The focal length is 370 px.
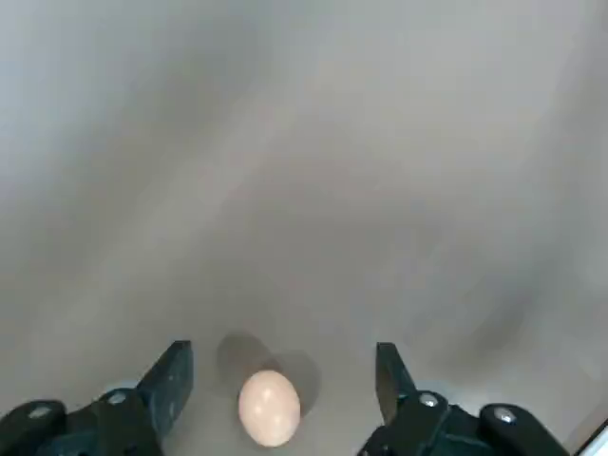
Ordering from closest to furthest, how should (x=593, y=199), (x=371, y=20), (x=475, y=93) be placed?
(x=371, y=20) → (x=475, y=93) → (x=593, y=199)

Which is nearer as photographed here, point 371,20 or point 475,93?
point 371,20

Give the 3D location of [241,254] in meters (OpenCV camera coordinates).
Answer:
(-0.045, 0.015, 0.259)

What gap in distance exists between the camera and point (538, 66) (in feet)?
0.909

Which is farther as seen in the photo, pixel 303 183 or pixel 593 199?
pixel 593 199

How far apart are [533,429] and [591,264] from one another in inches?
11.26

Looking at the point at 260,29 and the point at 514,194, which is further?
the point at 514,194

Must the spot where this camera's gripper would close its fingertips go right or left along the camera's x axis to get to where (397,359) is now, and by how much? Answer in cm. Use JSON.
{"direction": "right", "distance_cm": 4.0}

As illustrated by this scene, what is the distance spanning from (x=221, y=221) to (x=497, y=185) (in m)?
0.210

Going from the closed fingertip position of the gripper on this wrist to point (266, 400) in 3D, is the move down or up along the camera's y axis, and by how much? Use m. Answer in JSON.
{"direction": "down", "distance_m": 0.062}

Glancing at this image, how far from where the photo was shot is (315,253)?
0.881 ft

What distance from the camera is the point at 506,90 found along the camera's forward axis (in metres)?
0.275

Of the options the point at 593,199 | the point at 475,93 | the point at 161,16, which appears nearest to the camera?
the point at 161,16

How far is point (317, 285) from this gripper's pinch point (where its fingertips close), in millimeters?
118

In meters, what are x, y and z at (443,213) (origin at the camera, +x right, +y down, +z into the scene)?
(0.105, -0.015, 0.281)

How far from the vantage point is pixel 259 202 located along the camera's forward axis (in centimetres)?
25.7

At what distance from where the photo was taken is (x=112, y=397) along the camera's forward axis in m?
0.100

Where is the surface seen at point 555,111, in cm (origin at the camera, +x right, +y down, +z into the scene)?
(19.2, -9.4, 28.1)

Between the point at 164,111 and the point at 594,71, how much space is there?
317 mm

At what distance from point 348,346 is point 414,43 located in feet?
0.743

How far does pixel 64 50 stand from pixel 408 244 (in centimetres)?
26.2

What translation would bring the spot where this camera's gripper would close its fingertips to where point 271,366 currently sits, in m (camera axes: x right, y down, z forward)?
(-0.017, 0.047, 0.114)

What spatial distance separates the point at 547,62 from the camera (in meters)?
0.278

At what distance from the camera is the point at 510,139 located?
28.0cm

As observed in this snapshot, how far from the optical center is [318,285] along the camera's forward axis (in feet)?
0.892

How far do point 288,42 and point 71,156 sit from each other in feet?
0.520

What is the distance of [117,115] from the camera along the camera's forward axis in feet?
0.766
